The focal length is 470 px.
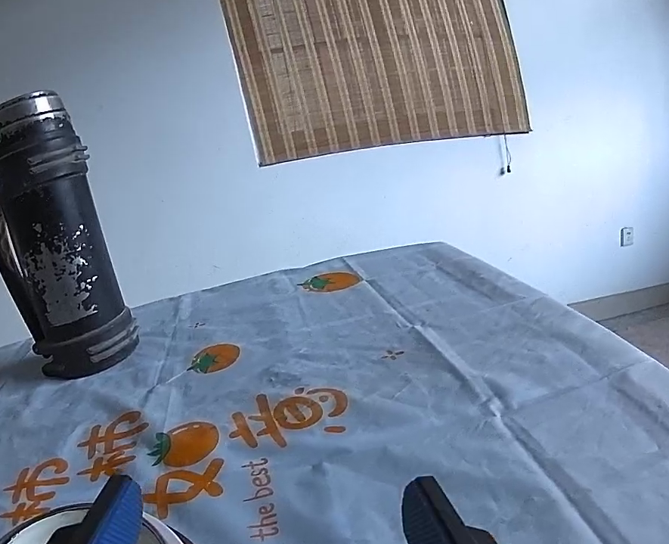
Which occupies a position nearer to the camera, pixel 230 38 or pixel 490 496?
pixel 490 496

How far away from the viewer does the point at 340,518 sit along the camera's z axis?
232 mm

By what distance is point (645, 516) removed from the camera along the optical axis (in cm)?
18.8

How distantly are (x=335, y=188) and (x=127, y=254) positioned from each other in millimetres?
863

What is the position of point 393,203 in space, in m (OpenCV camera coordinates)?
(0.242, -0.281, 1.882)

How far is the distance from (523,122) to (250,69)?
46.26 inches

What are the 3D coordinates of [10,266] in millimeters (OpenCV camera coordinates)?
(-387, -23, 465)

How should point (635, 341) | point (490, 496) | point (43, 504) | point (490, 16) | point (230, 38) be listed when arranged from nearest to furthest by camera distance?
point (490, 496)
point (43, 504)
point (230, 38)
point (490, 16)
point (635, 341)

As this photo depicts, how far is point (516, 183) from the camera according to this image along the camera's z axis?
195.6cm

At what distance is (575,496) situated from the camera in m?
0.22

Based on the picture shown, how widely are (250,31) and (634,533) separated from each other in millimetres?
1880

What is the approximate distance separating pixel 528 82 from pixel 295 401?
2.01 m

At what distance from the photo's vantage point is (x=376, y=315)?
511mm

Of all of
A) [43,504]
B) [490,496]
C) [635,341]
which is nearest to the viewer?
[490,496]

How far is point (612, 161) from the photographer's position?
2.02 m

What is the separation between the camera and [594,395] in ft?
0.99

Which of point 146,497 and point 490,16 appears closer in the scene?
point 146,497

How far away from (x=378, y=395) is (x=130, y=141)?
1.62 meters

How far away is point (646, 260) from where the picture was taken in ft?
7.17

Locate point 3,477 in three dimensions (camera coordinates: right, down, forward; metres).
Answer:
(-0.279, 0.163, 0.290)

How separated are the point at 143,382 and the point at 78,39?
1675 mm

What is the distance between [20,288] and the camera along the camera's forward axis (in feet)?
1.54

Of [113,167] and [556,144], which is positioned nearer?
[113,167]
